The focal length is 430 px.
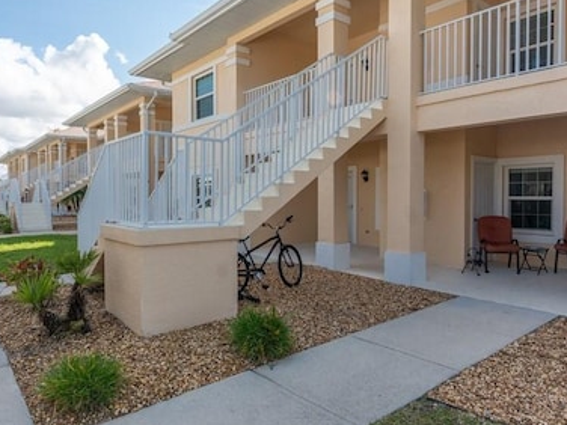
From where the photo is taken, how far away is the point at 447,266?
931 cm

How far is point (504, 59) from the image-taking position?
8.64m

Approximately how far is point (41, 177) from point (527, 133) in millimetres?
19725

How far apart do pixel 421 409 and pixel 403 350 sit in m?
1.24

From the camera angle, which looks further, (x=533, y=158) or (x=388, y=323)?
(x=533, y=158)

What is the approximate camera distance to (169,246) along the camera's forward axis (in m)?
4.99

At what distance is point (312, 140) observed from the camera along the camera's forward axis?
701 centimetres

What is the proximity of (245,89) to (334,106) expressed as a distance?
4524 millimetres

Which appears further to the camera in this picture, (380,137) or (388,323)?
(380,137)

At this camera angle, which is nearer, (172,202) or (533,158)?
(172,202)

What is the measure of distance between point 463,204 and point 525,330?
3.90 m

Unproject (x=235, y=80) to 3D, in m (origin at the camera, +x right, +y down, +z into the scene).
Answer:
(-1.34, -3.71, 11.60)

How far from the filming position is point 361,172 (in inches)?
479

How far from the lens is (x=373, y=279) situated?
26.6 ft

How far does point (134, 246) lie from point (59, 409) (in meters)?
1.92

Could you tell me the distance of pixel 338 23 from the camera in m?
8.69

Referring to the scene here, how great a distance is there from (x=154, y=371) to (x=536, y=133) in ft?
29.2

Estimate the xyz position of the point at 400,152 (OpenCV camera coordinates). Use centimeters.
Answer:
(212, -111, 771)

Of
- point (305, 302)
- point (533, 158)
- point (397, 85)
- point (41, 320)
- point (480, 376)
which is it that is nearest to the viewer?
point (480, 376)

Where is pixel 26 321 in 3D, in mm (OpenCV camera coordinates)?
(-3417, 1425, 5765)

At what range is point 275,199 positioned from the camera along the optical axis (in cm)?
613

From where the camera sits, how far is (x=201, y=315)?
5.34 metres

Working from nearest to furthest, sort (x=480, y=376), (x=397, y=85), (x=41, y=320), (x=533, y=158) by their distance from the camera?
(x=480, y=376) < (x=41, y=320) < (x=397, y=85) < (x=533, y=158)
